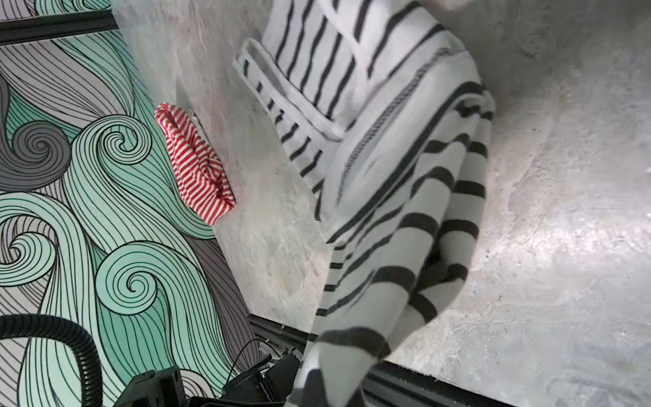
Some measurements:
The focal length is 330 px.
Q: Identify whichever of the surface at <388, 33> and the surface at <644, 10> lies farther from the camera.
A: The surface at <388, 33>.
Q: Is the surface at <563, 342> farther from the camera than the surface at <89, 304>?
A: No.
Q: So how far away from us is the surface at <536, 239> in this picture?
A: 17.2 cm.
